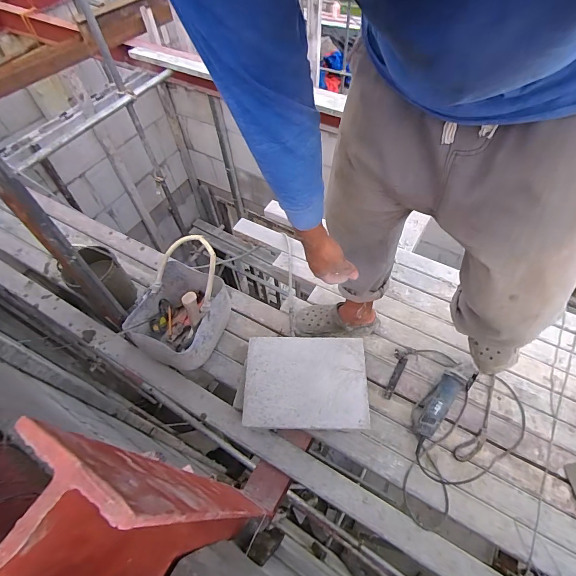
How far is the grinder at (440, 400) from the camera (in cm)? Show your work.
Edge pixels: (470, 362), (415, 434)
Real size ≈ 27.3 cm
Apparent size = sqrt((470 - 415)^2 + (434 - 362)^2) = 91 px
Focal length ≈ 340 px
Distance from the camera = focal length * real size / apparent size = 340 * 27.3 / 91 = 102.0 cm
